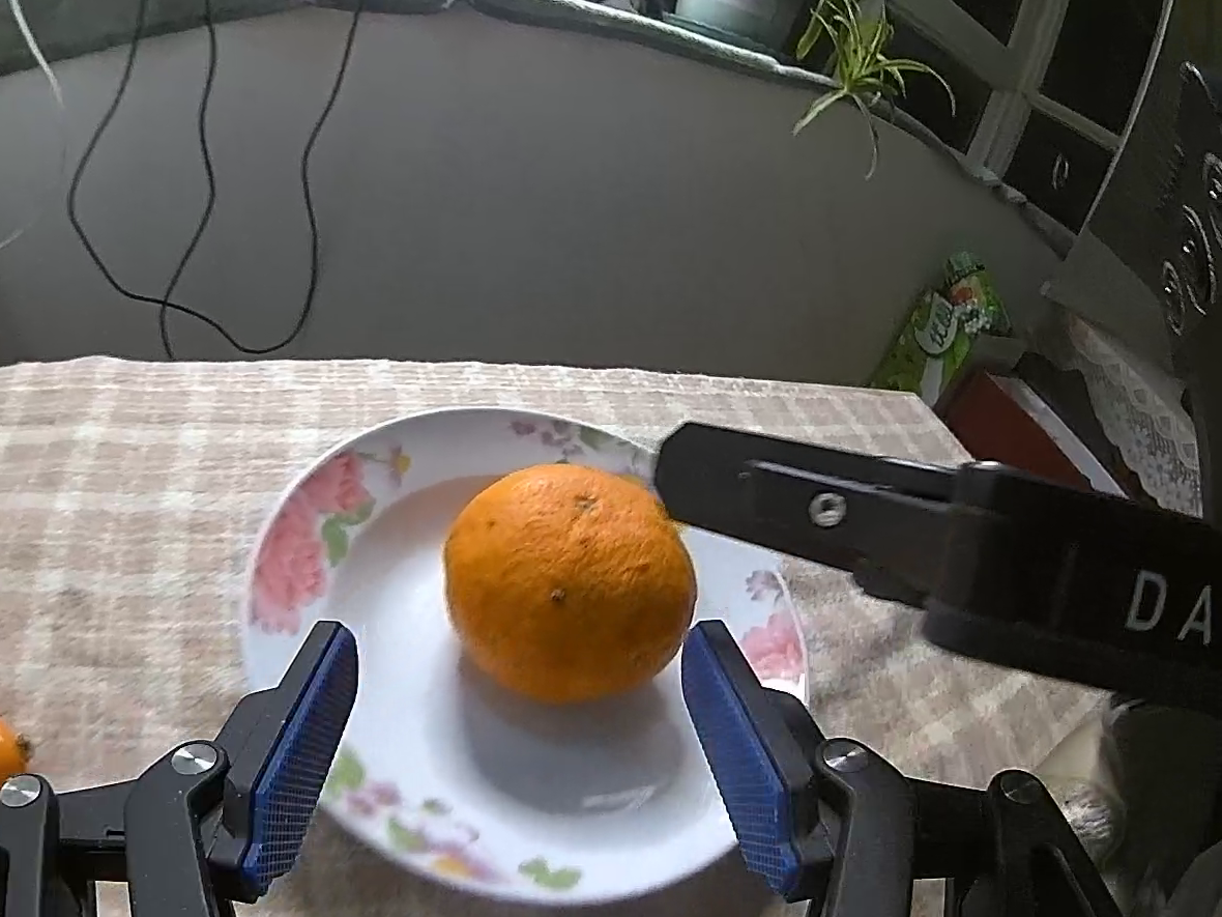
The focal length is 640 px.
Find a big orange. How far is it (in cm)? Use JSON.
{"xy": [570, 571], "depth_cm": 16.0}
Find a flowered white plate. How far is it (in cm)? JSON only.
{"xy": [489, 791], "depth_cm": 16.2}
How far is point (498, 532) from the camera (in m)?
0.170
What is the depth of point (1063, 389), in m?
0.812
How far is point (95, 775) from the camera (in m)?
0.140
